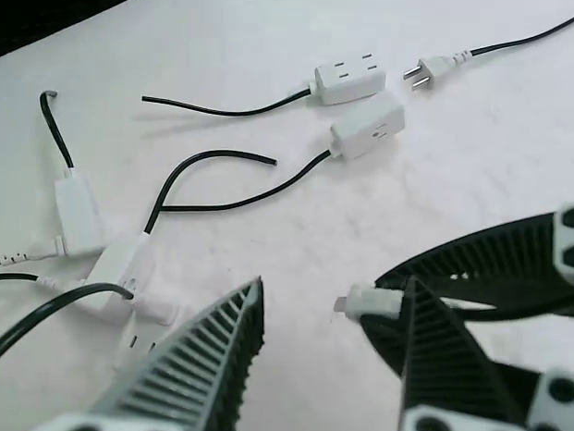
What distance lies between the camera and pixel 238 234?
253 millimetres

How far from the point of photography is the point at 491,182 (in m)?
0.256

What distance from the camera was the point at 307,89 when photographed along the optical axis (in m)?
0.285

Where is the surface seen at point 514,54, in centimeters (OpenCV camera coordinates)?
(15.2, -10.8, 28.5)

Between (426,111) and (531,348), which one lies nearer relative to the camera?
(531,348)

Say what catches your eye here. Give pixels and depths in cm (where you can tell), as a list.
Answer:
- cords (232,112)
- outlet sockets (348,79): 27.9 cm

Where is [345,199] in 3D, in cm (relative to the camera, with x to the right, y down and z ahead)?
(3.6, -1.0, 25.7)

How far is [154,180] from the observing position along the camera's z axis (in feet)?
0.880

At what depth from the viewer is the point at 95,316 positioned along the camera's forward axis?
242 millimetres

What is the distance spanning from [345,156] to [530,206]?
111 millimetres

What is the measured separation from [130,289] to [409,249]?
0.526 feet

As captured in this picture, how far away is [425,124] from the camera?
10.66 inches

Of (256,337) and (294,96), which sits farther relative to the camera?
(294,96)

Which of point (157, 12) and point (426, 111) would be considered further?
point (157, 12)

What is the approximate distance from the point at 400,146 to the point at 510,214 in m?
0.074

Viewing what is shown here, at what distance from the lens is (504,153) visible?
0.262 meters

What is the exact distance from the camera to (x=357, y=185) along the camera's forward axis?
25.9cm
